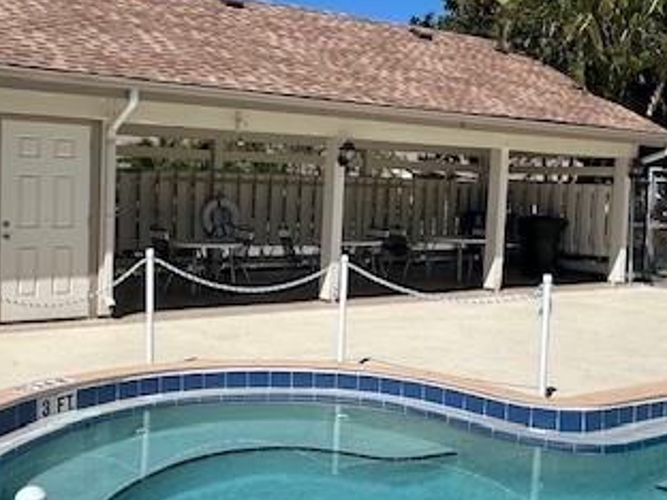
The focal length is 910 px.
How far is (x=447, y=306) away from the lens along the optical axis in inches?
528

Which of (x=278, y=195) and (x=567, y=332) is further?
(x=278, y=195)

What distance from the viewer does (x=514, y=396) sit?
7442mm

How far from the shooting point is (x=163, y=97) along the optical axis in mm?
10920

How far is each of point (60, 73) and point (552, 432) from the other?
6303 millimetres

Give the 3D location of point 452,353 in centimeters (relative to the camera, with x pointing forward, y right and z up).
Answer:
(970, 124, -109)

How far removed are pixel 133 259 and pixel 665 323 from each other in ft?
26.3

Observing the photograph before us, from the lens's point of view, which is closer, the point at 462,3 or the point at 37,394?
the point at 37,394

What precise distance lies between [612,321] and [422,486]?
22.6 ft

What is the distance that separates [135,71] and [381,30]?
739 centimetres

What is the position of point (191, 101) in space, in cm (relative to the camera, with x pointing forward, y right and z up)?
(1112, -175, 182)

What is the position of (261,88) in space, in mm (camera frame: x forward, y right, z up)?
(11621, -920, 2057)

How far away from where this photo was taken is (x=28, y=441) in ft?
20.3

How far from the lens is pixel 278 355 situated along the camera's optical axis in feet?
30.0

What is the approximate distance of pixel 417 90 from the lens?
46.4 ft

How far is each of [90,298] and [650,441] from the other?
21.3 feet

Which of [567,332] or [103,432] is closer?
[103,432]

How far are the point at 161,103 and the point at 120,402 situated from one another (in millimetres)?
4810

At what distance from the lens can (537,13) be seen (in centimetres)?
2062

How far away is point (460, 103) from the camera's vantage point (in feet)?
46.5

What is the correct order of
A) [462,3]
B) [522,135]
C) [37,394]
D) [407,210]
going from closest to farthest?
1. [37,394]
2. [522,135]
3. [407,210]
4. [462,3]

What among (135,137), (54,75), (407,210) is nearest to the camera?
(54,75)

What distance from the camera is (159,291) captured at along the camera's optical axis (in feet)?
45.0
